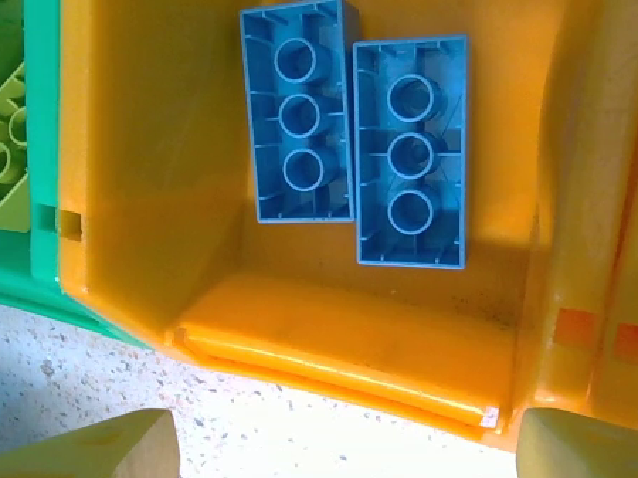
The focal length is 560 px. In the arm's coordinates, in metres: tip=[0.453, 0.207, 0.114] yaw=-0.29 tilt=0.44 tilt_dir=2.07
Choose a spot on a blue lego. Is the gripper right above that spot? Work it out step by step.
Blue lego: pixel (410, 81)
Where the gripper would land: (438, 291)
Error right in the picture ≈ -0.005 m
Error up in the picture ≈ 0.066 m
Picture right, in the arm's axes = (cos(yaw), sin(yaw)) = (cos(-0.29), sin(-0.29)) = (0.958, -0.286)
Picture up, in the arm's axes = (-sin(yaw), cos(yaw)) = (0.286, 0.958)
Move = error right × picture right + error up × picture up = -0.005 × (0.958, -0.286) + 0.066 × (0.286, 0.958) = (0.014, 0.065) m
New position = tip + move = (0.453, 0.207) + (0.014, 0.065) = (0.467, 0.272) m
Length of the move = √(0.014² + 0.065²) = 0.066 m
Lined up (within 0.02 m)? 0.066 ≥ 0.02, so no
